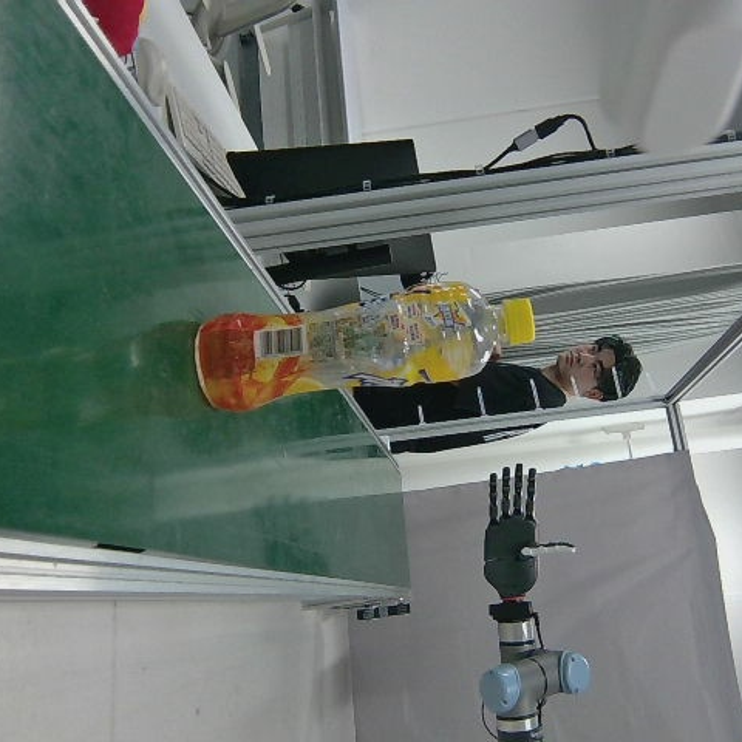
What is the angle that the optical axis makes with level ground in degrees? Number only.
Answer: 7
